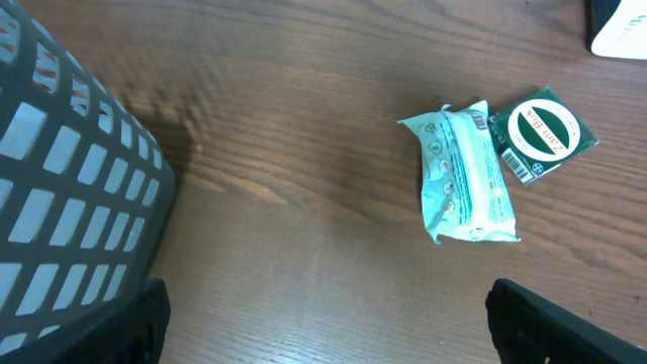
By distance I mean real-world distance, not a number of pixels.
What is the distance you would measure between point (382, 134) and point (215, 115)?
0.169 m

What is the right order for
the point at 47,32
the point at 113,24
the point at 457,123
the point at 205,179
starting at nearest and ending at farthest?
the point at 47,32
the point at 457,123
the point at 205,179
the point at 113,24

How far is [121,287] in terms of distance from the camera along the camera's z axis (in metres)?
0.250

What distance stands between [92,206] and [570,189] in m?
0.361

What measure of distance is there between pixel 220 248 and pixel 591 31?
414 millimetres

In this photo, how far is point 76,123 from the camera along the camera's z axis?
17.2cm

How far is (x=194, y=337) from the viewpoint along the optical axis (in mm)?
275

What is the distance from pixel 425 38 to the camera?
33.7cm

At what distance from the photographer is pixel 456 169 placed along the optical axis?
25.9cm

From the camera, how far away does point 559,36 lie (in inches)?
12.72

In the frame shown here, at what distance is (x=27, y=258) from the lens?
0.159 m

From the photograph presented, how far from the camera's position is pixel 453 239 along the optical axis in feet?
0.911

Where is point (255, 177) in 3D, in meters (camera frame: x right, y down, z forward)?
(-0.067, -0.005, 0.310)

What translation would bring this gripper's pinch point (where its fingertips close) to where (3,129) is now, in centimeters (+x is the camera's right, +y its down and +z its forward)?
(-13.2, -5.5, 3.9)

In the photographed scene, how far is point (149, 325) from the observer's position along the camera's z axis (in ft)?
0.292

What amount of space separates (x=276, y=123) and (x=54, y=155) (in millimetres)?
190

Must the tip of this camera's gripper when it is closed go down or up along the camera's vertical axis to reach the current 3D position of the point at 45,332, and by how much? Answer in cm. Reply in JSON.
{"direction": "down", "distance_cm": 4.9}

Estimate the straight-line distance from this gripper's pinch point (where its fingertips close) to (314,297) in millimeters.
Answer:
190

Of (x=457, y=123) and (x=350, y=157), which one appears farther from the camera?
(x=350, y=157)

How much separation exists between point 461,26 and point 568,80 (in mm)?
115

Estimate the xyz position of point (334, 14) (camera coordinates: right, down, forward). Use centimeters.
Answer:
(0.8, -18.3, 35.6)

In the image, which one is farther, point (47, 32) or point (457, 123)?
point (457, 123)

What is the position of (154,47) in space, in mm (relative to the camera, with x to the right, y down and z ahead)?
(-194, -153, 366)

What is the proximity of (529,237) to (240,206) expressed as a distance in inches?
9.93

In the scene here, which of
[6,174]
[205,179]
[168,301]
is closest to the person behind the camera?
[168,301]

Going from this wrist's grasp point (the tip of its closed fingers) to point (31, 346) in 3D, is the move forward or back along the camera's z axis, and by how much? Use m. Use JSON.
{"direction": "back", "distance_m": 0.033}

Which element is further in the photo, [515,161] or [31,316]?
[515,161]
